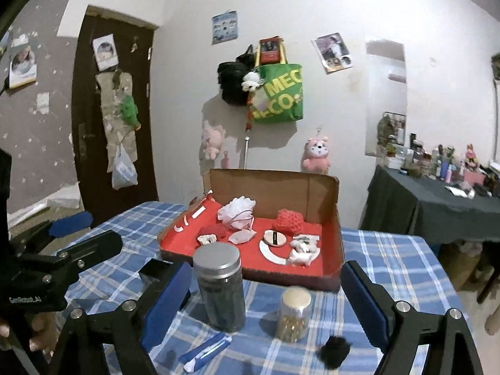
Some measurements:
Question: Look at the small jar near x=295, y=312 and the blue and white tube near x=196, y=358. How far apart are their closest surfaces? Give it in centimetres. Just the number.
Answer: 6.1

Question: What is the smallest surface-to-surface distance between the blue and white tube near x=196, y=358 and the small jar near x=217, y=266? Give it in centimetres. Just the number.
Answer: 0.9

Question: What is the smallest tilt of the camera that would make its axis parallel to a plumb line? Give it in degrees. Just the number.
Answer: 72

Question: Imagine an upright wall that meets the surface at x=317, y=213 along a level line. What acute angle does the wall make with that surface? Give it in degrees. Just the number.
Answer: 2

